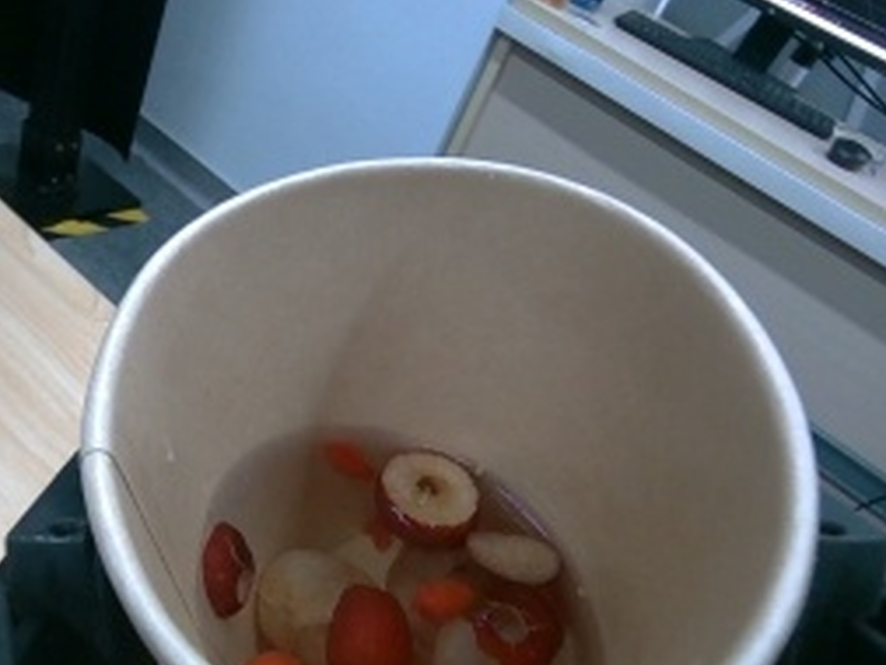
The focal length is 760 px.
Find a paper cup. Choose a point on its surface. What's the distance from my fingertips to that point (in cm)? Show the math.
Where the fingertips would meet: pixel (404, 460), depth ≈ 11.2 cm
Paper cup: pixel (446, 491), depth ≈ 13.0 cm
Forward = object depth - fingertip depth = 13.0 - 11.2 = 1.8 cm
Right of the fingertips ≈ 0.9 cm
Down from the fingertips ≈ 0.7 cm
Distance = √(forward² + right² + down²) = √(1.8² + 0.9² + 0.7²) = 2.1 cm
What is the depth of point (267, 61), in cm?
162.8
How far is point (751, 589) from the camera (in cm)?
7.1
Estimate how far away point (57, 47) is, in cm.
147.5
